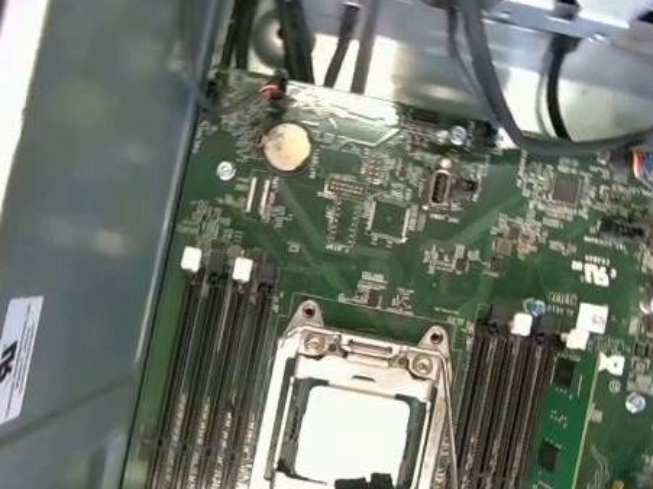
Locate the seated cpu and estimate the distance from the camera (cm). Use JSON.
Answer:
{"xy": [351, 431], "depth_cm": 23.2}

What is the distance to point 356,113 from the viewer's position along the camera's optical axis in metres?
0.251

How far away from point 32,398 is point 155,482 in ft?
0.355

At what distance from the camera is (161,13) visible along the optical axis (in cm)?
18.8

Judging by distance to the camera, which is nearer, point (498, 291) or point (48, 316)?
point (48, 316)

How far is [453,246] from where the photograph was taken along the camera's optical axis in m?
0.248

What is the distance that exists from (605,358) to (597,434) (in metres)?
0.034

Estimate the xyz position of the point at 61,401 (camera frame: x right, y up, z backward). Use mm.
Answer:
(-76, -45, -163)

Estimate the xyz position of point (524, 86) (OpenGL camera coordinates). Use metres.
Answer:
(0.092, 0.073, -0.269)

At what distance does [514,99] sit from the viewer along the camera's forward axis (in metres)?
0.268

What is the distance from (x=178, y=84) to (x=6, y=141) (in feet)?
0.443

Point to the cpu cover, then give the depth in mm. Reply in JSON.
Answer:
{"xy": [359, 345], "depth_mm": 237}

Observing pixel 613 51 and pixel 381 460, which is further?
pixel 613 51

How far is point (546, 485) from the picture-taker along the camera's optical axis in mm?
223

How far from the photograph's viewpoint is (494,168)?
9.88 inches

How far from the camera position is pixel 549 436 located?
0.748 ft

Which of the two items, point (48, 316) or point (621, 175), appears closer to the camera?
point (48, 316)

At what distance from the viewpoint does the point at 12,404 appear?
0.442ft

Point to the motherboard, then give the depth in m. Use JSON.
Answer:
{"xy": [452, 255], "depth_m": 0.247}

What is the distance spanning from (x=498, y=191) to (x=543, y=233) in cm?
2.7
